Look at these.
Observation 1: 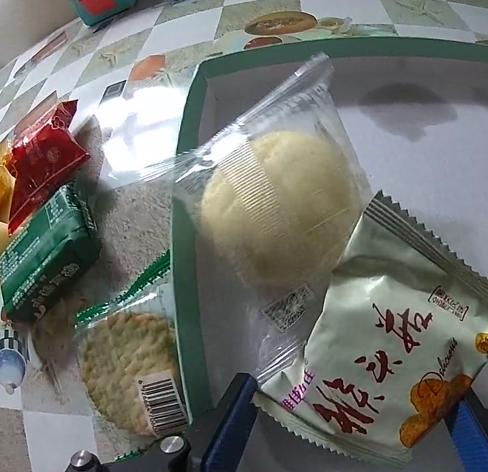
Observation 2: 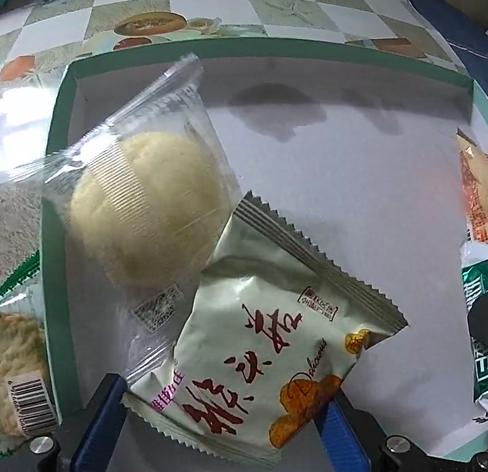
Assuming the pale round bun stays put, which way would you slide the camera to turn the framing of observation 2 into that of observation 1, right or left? left
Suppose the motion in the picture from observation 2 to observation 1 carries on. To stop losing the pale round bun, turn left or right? right
